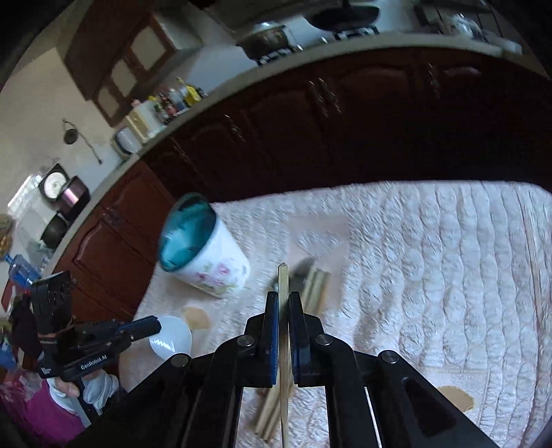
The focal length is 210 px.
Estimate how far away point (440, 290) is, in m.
0.20
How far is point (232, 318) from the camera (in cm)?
30.9
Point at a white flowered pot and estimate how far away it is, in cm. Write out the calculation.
Position in the image: (221, 268)
Endpoints: (199, 289), (236, 243)
Size in the image = sqrt((236 - 199)**2 + (289 - 243)**2) = 59 px
Physical size ~ 9.1 cm
Depth = focal length * physical size / size in the image = 210 * 9.1 / 59 = 32.4 cm
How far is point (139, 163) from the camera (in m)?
1.11
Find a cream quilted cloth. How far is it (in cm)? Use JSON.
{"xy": [441, 271], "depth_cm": 20.4}
